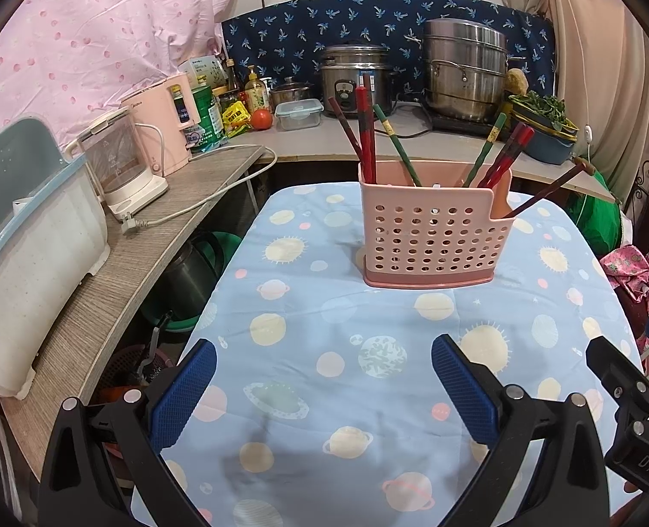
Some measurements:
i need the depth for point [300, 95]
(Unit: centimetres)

about 87.4 cm

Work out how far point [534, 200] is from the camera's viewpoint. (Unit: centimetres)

about 21.4 cm

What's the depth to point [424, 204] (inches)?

about 9.5 in

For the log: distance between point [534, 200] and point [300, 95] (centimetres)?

about 93.8 cm

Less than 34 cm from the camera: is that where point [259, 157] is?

no

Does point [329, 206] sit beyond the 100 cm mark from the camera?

no

